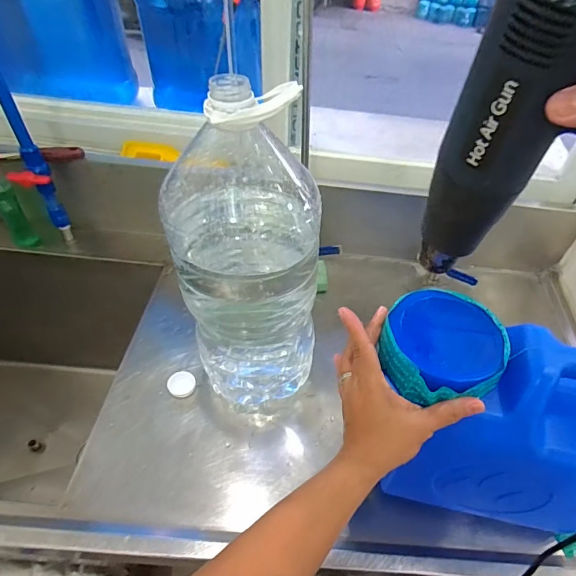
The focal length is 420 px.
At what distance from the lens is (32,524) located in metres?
0.469

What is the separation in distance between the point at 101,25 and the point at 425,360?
97.9 centimetres

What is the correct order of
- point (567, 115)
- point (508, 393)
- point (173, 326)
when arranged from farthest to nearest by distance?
point (173, 326)
point (508, 393)
point (567, 115)

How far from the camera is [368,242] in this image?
842mm

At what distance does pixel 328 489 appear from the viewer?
1.100 feet

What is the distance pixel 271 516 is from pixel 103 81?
1.008 metres

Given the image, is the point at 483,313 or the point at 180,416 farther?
the point at 180,416

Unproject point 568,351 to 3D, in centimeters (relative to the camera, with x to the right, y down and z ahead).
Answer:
(26.7, 6.1, 36.9)

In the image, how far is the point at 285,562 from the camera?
0.951ft

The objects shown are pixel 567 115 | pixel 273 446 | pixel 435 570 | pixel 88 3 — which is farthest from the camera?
pixel 88 3

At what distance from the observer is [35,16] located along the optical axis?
3.206 ft

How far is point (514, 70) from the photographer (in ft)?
0.805

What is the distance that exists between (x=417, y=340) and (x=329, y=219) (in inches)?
18.80

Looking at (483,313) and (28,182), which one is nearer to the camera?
(483,313)

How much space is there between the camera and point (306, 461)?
55.0 cm

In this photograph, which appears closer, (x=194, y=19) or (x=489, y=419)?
(x=489, y=419)

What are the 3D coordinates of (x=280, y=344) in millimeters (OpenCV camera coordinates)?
(-8, 86, 591)

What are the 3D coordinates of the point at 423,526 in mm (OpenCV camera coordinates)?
(185, 327, 509)

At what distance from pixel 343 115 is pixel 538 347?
2.828 feet

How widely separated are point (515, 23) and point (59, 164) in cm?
78.1

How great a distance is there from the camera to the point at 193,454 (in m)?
0.554

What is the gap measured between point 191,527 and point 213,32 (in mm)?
877

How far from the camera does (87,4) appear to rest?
93.9 centimetres
